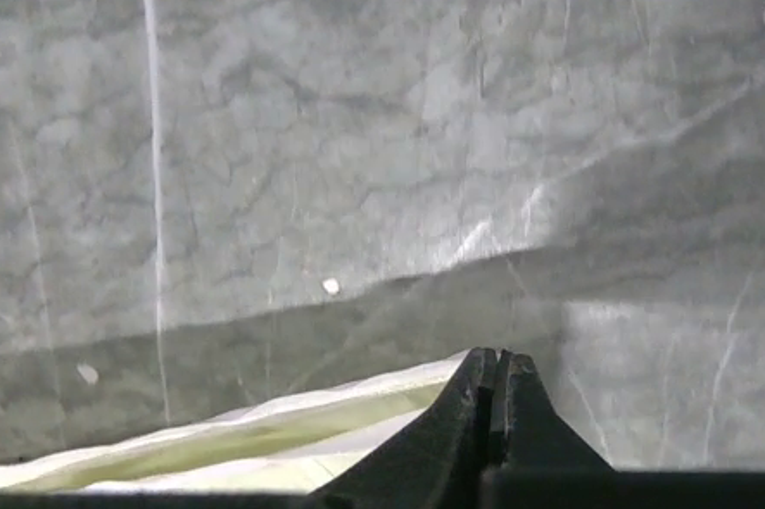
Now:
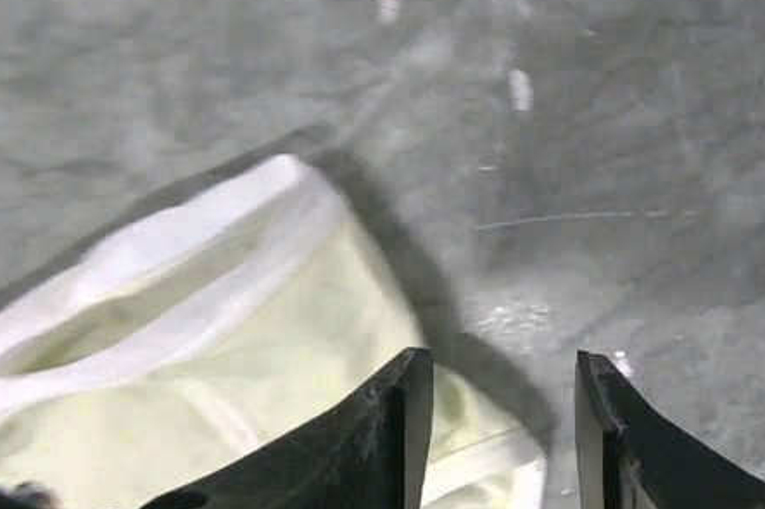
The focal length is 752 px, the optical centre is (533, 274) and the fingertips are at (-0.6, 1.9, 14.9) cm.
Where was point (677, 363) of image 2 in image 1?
out of view
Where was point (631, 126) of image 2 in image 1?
out of view
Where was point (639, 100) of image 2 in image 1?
out of view
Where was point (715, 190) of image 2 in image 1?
out of view
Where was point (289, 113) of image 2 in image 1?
[621, 94]
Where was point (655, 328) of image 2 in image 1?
out of view
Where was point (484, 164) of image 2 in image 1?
out of view
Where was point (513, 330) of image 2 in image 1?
out of view
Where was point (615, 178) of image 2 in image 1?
out of view
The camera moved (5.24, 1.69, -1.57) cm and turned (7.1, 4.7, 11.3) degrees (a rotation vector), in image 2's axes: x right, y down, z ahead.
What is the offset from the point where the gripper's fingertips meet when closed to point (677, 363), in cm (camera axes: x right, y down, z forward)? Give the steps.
In image 1: out of view, so can't triangulate
Depth ≈ 17.4 cm
Right of the camera = (x − centre x) × depth ÷ focal length = (677 − 533) × 17.4 ÷ 752 = 3.3 cm
Down from the camera = (y − centre y) × depth ÷ focal length = (363 − 274) × 17.4 ÷ 752 = 2.1 cm
Offset = (right, down, depth) − fingertips = (3.3, 2.1, 17.4) − (-0.6, 1.9, 14.9) = (3.9, 0.2, 2.5) cm
Would the fingertips close on that exact spot? no
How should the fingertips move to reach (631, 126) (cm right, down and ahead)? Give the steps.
In image 1: out of view, so can't triangulate
Depth ≈ 15.5 cm
Right of the camera = (x − centre x) × depth ÷ focal length = (631 − 533) × 15.5 ÷ 752 = 2.0 cm
Down from the camera = (y − centre y) × depth ÷ focal length = (126 − 274) × 15.5 ÷ 752 = -3.1 cm
Offset = (right, down, depth) − fingertips = (2.0, -3.1, 15.5) − (-0.6, 1.9, 14.9) = (2.6, -5.0, 0.6) cm
Would the fingertips close on that exact spot? no
